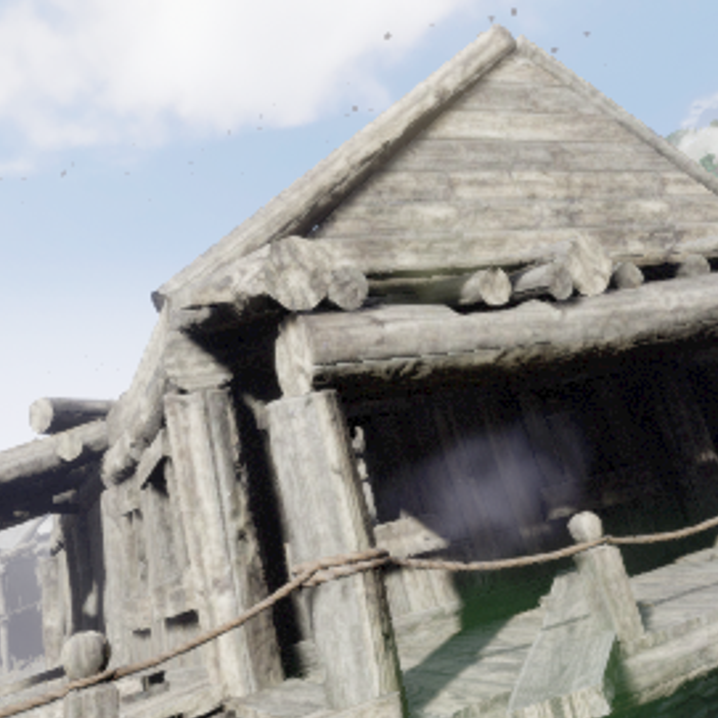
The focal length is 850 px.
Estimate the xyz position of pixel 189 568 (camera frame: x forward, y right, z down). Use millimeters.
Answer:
(6929, -1296, 1657)

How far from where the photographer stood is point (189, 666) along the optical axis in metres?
7.35

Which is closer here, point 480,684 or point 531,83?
point 480,684

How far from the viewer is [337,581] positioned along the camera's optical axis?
14.5 ft

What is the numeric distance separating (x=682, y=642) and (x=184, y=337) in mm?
4262

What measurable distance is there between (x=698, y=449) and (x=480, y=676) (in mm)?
4233

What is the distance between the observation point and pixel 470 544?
7.20m

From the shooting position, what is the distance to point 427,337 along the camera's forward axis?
515cm

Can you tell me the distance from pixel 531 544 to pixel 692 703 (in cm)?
211

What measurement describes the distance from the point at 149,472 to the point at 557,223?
497 cm

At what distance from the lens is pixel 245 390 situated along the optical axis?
7058 mm

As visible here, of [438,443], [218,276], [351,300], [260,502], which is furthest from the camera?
[438,443]

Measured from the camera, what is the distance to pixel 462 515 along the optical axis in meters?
7.29

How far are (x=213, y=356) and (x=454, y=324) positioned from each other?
238 centimetres

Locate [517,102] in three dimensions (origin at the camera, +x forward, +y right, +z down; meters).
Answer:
(9.46, 1.84, -2.91)

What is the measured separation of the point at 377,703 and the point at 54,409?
795 cm

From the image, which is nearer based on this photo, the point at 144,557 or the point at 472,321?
the point at 472,321

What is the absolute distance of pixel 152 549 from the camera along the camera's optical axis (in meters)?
8.62

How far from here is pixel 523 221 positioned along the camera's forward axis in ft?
29.7

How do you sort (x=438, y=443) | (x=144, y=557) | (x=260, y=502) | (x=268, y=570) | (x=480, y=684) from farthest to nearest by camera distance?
(x=144, y=557)
(x=438, y=443)
(x=260, y=502)
(x=268, y=570)
(x=480, y=684)

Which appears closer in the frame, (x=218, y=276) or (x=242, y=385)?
(x=218, y=276)

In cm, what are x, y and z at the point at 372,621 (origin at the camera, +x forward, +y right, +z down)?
(435, 9, 134)

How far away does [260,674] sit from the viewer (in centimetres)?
595
